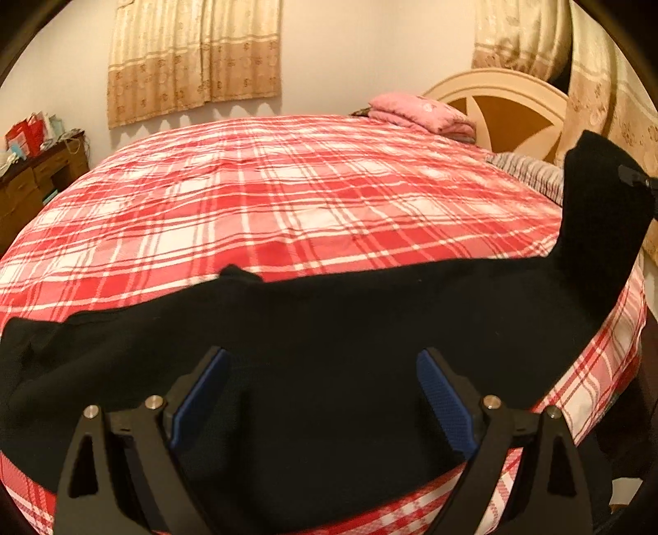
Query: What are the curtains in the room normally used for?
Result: Curtains are normally used to cover windows, blocking light and giving privacy.
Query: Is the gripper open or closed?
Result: The gripper is open, with a wide gap between its two jaws.
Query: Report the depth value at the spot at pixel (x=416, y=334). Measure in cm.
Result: Approximately 16.0 centimeters
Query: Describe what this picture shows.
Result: A gripper with blue pads is in front of a black piece of cloth spread over a bed with a red and white plaid cover, in a bedroom with patterned curtains and a wooden headboard.
